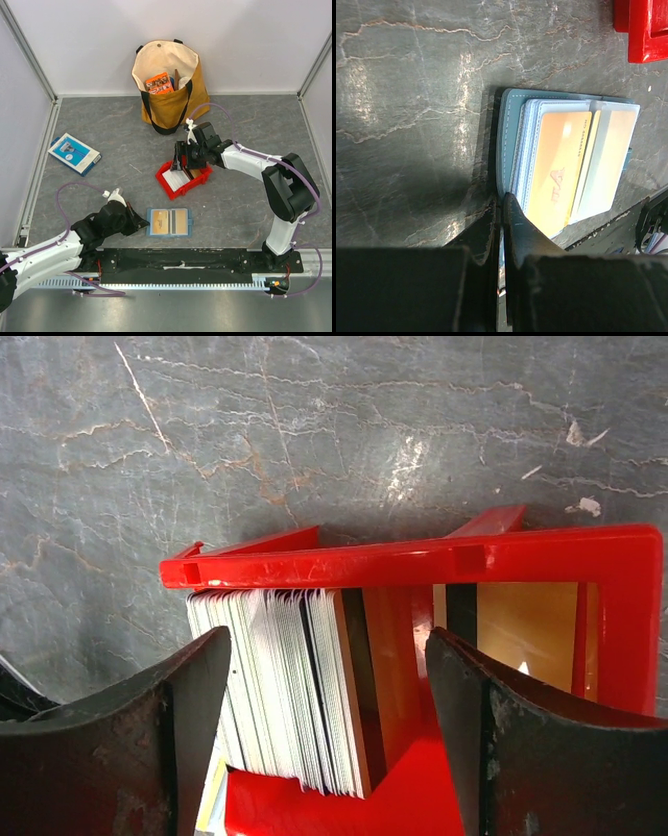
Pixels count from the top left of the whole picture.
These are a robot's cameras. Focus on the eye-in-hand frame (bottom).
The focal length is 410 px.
When the tan card at <522, 627> and the red bin at <417, 560> are compared by camera distance, the farther is the tan card.
When the surface at <87, 736> and the surface at <126, 592> are compared by camera distance, the farther is the surface at <126, 592>.
When the surface at <359, 552> and the surface at <262, 732> are compared by camera distance, the farther is the surface at <262, 732>.
When the surface at <554, 497> and the surface at <208, 421> are compared by camera distance, the farther is the surface at <208, 421>.
The red bin at <417, 560> lies at a distance from the tan card at <522, 627> of about 8.7 cm.
